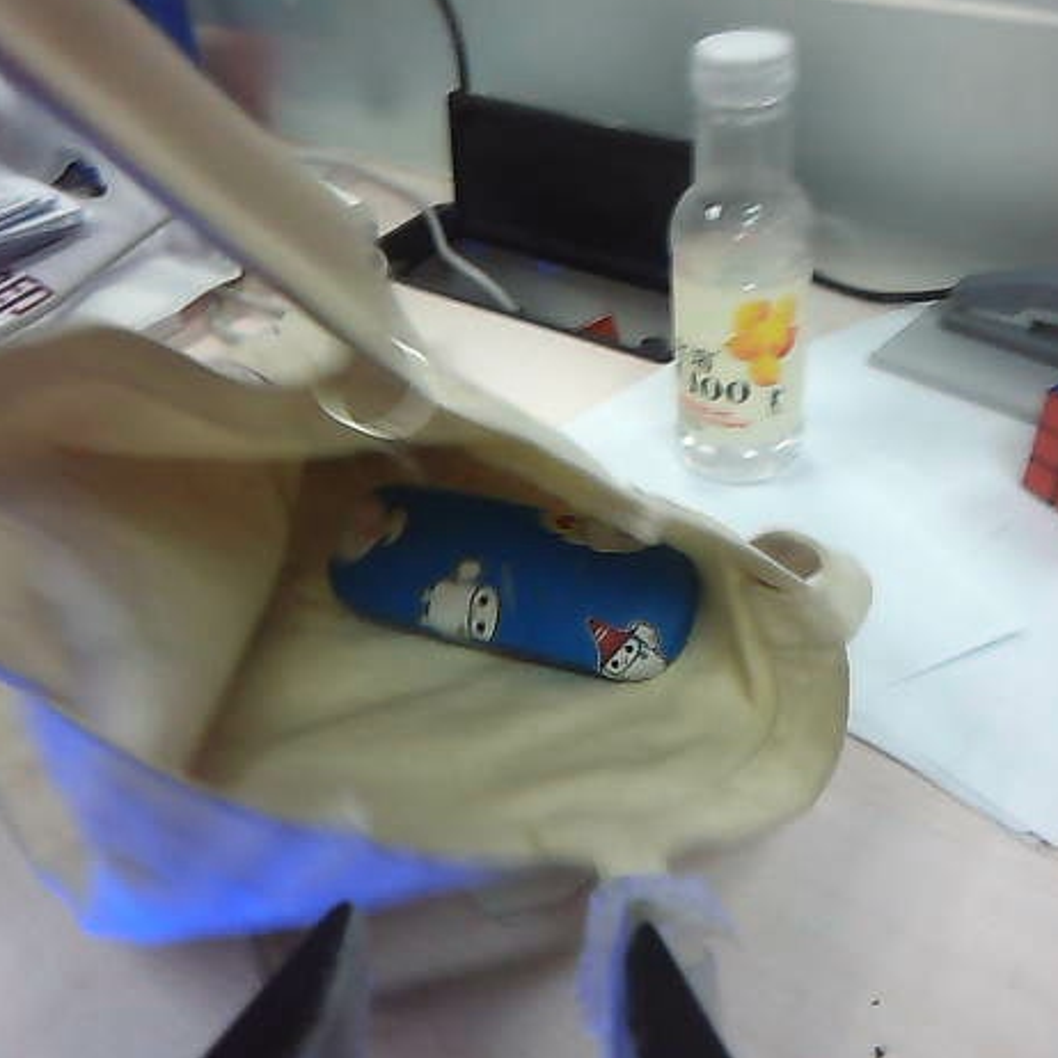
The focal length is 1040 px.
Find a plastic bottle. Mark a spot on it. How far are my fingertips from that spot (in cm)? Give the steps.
Where the fingertips would meet: pixel (490, 915), depth ≈ 9.6 cm
Plastic bottle: pixel (740, 225), depth ≈ 45.1 cm
Ahead = object depth − fingertip depth = 45.1 − 9.6 = 35.5 cm
Right of the fingertips ≈ 7.5 cm
Down from the fingertips ≈ -16.0 cm
Distance = √(ahead² + right² + down²) = √(35.5² + 7.5² + (-16.0)²) = 39.7 cm
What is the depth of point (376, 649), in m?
0.42
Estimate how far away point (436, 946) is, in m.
0.35
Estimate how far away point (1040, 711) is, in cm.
40.8
